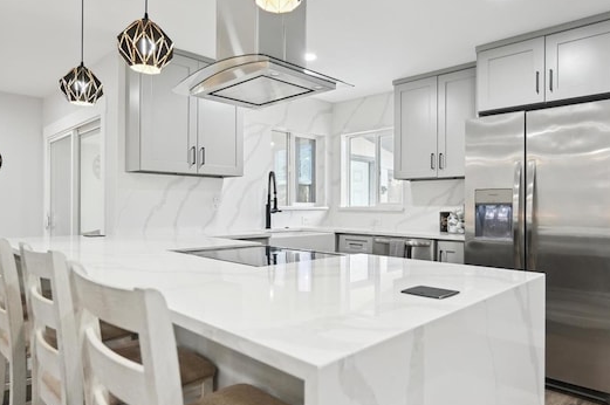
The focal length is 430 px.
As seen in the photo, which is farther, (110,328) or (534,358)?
(110,328)

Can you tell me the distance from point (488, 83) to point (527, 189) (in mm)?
942

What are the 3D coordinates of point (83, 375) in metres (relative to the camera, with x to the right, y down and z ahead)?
(-0.58, 0.46, 1.13)

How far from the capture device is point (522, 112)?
300cm

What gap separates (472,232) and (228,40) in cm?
223

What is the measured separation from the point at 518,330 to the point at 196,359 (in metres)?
1.08

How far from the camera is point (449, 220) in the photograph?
13.5 feet

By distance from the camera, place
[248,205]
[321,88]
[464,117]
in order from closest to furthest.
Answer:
[321,88]
[464,117]
[248,205]

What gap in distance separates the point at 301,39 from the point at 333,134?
328 centimetres

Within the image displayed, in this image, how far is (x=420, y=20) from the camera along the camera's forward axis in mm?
3023

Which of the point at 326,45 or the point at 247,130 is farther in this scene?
the point at 247,130

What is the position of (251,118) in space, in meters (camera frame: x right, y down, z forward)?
(-0.59, -0.92, 4.70)

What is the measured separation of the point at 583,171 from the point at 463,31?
132 centimetres

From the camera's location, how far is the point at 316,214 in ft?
17.7

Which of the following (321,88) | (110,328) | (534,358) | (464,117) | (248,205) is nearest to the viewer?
(534,358)

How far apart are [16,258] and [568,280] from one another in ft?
10.9

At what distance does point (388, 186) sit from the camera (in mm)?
5127

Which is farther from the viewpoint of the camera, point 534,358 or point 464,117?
point 464,117

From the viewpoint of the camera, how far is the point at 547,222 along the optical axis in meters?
2.87

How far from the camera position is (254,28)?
210cm

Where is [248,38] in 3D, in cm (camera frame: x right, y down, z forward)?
(-28, -82, 212)

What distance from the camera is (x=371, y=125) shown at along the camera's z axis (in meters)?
5.11

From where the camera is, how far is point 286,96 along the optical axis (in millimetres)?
2489
